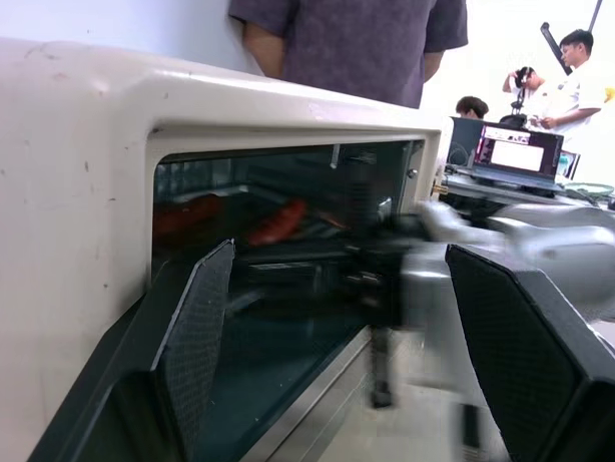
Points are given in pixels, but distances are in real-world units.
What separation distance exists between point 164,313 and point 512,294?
6.4 cm

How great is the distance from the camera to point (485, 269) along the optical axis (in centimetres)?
8.5

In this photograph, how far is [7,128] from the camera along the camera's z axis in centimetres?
7.9

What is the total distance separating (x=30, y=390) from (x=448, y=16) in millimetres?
1001

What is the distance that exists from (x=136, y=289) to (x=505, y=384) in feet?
0.262

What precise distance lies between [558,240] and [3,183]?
0.766ft

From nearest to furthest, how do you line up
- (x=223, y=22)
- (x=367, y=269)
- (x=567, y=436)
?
1. (x=567, y=436)
2. (x=367, y=269)
3. (x=223, y=22)

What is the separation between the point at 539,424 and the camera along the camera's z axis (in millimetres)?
66

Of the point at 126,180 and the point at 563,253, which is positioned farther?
the point at 563,253

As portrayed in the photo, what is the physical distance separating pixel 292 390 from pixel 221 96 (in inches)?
7.15

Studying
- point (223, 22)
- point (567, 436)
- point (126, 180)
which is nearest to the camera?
point (567, 436)

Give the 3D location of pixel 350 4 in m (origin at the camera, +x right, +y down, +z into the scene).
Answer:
(0.088, -0.465, 0.801)

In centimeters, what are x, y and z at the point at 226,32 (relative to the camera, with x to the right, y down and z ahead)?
(-16.5, -40.9, 80.8)

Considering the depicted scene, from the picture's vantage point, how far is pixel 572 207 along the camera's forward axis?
23.0cm

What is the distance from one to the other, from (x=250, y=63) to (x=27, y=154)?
0.897 meters

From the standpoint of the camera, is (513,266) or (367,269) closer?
(513,266)

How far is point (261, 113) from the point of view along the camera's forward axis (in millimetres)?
120

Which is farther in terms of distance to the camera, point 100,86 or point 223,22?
point 223,22

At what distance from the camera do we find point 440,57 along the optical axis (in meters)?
0.914

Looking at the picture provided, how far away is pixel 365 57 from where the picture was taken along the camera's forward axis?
831 millimetres

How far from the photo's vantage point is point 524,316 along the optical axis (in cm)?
6.9

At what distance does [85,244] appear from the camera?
0.275ft

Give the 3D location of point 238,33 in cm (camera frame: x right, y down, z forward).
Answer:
(-14.5, -42.0, 83.6)
